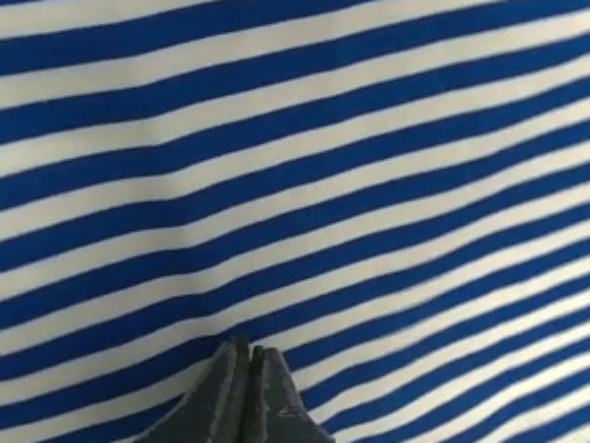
1. Could you estimate how far pixel x=293, y=187 is from the camera? Tell me briefly.
The z-distance from the camera to pixel x=293, y=187 is 146 mm.
2. distance camera pixel x=269, y=145
Tell me briefly.
The z-distance from the camera to pixel x=269, y=145 is 141 mm.
3. Tell me the distance between pixel x=76, y=43 and pixel x=357, y=82. Tell me briefly.
From pixel x=76, y=43 to pixel x=357, y=82 it is 50 mm.
4. How far apart are pixel x=88, y=171 and pixel x=293, y=187 in real space, point to point? Answer in a sentence.
Pixel x=293, y=187 lies at a distance from pixel x=88, y=171 of about 38 mm.
5. Estimate the distance between the camera and pixel x=88, y=171. Answer in a sentence.
Relative to the camera, pixel x=88, y=171 sits at a depth of 128 mm.
6. Estimate how far from the lens pixel x=70, y=437 is. Answer in a sentence.
The estimated depth of pixel x=70, y=437 from the camera is 144 mm.
7. What's the length of the vector from pixel x=269, y=145 to pixel x=70, y=437? Tell me briefly.
The distance from pixel x=269, y=145 to pixel x=70, y=437 is 65 mm.
8. How much distance separates the camera from pixel x=357, y=82? Tell me briefly.
The distance from the camera to pixel x=357, y=82 is 144 mm.
